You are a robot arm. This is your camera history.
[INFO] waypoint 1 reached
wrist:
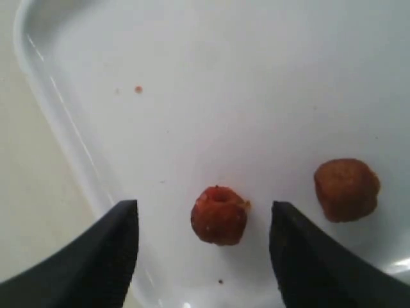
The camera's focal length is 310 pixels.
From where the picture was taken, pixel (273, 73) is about 0.141 meters away.
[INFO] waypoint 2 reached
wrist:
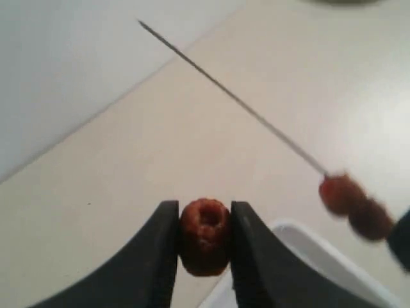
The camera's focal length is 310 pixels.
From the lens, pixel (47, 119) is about 0.375 meters away.
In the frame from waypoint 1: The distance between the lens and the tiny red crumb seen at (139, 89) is 0.162 meters.
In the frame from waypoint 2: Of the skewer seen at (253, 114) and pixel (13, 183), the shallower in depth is pixel (13, 183).
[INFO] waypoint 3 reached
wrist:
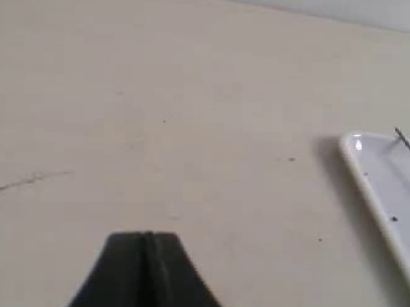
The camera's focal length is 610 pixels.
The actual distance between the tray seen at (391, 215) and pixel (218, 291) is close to 0.167 meters.
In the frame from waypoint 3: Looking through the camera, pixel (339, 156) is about 0.509 meters away.
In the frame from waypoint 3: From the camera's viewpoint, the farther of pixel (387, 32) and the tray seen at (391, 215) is pixel (387, 32).
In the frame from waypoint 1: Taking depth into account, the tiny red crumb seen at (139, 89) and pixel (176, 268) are 0.100 meters apart.
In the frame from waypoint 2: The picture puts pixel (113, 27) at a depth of 0.378 meters.
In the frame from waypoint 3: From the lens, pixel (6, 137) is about 0.407 meters away.
